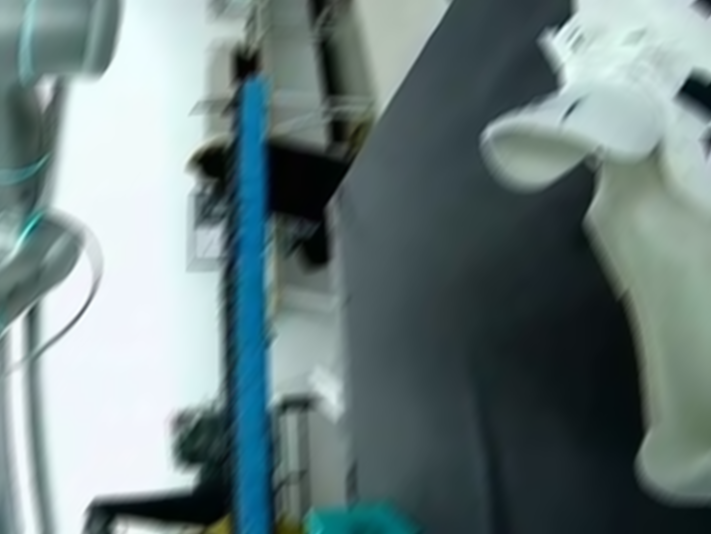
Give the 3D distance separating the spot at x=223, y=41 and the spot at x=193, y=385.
around 299 cm
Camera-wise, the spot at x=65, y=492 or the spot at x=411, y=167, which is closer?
the spot at x=411, y=167
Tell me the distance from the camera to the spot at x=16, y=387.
around 228 cm
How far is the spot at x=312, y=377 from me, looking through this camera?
around 301 cm
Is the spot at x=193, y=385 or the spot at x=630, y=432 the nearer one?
the spot at x=630, y=432
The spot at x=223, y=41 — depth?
around 361 cm
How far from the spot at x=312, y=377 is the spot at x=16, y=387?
around 207 cm
